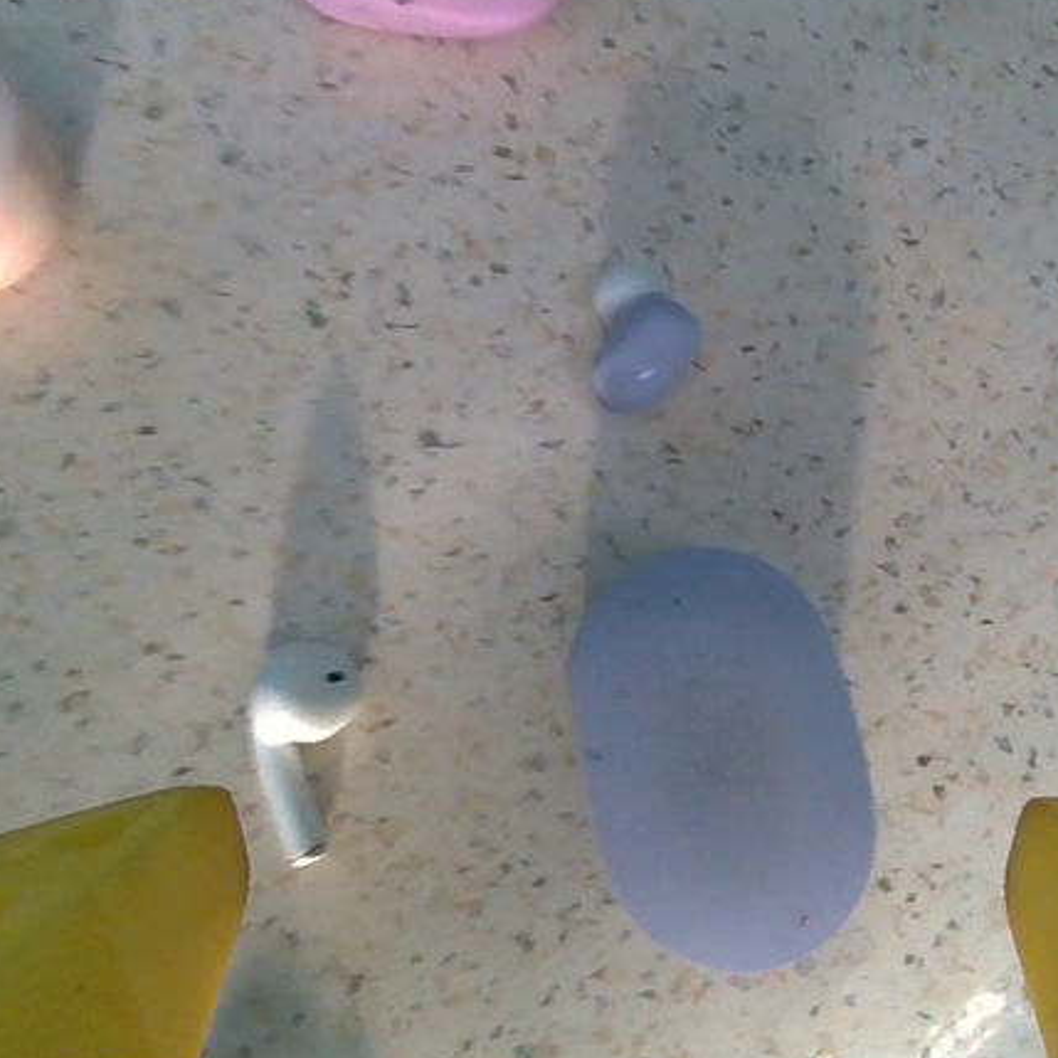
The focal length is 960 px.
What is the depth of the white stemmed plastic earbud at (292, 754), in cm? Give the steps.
Real size ≈ 2.8 cm
Opposite edges: (276, 825), (319, 645)
Size in pixels = √((319 − 276)² + (825 − 645)²) = 185 px
Depth = focal length × real size ÷ size in pixels = 960 × 2.8 ÷ 185 = 14.5 cm
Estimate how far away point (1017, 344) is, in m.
0.18
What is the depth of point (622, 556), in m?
0.17
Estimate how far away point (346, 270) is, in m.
0.17
